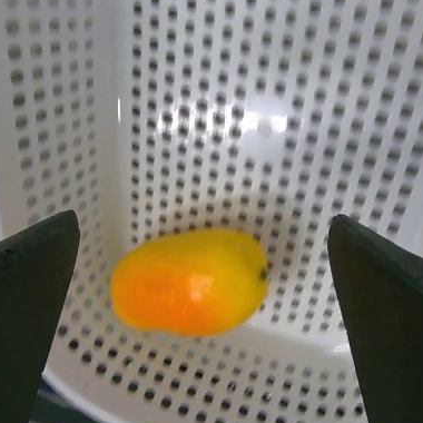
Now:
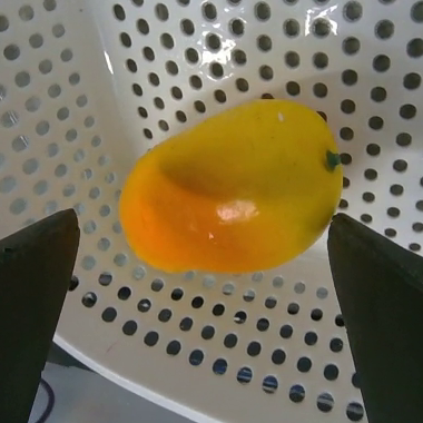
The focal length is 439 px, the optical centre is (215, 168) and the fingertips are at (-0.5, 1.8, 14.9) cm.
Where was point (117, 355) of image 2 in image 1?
[91, 389]
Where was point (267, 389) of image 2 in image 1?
[198, 420]
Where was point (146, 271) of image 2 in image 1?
[116, 326]
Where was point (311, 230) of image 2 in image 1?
[246, 312]
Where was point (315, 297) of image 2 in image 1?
[237, 358]
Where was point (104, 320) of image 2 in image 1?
[83, 361]
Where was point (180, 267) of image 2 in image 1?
[146, 326]
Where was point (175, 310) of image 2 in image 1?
[135, 358]
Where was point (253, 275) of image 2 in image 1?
[194, 338]
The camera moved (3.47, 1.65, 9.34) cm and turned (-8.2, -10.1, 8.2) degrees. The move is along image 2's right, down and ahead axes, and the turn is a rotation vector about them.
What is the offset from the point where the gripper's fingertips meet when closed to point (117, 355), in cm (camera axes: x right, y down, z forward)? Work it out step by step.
Match in image 1: (91, 389)
Lens distortion: small
With the camera's turn undone = (91, 389) rotated by (8.2, 10.1, -8.2) degrees = (201, 319)
Disparity in x = 201 - 117 = 84 px
Pixels from centre = 201 - 215 = -14 px
Depth = (focal length * move right - pixels from centre * move ahead) / disparity = (439 * 3.47 - (-14) * 9.34) / 84 = (1523.33 - (-130.76)) / 84 = 1654.09 / 84 = 19.7 cm
Right of the camera = (x - centre x) * depth / focal length = (117 - 215) * 19.7 / 439 = -4.4 cm
Down from the camera = (y - centre y) * depth / focal length = (355 - 168) * 19.7 / 439 = 8.4 cm
Offset = (right, down, depth) - fingertips = (-4.4, 8.4, 19.7) - (-0.5, 1.8, 14.9) = (-3.9, 6.6, 4.8) cm
Between the fingers? no
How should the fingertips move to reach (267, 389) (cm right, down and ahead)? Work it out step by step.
Match in image 1: (198, 420)
Lens distortion: small
With the camera's turn undone = (198, 420) rotated by (8.2, 10.1, -8.2) degrees = (304, 340)
Disparity in y = 340 - 389 = -49 px
Pixels from centre = 340 - 168 = 172 px
Depth = (focal length * move down - pixels from centre * move ahead) / disparity = (439 * 1.65 - 172 * 9.34) / (-49) = (724.35 - 1606.48) / (-49) = -882.13 / (-49) = 18.0 cm
Right of the camera = (x - centre x) * depth / focal length = (267 - 215) * 18.0 / 439 = 2.1 cm
Down from the camera = (y - centre y) * depth / focal length = (389 - 168) * 18.0 / 439 = 9.1 cm
Offset = (right, down, depth) - fingertips = (2.1, 9.1, 18.0) - (-0.5, 1.8, 14.9) = (2.6, 7.3, 3.1) cm
Between the fingers? no
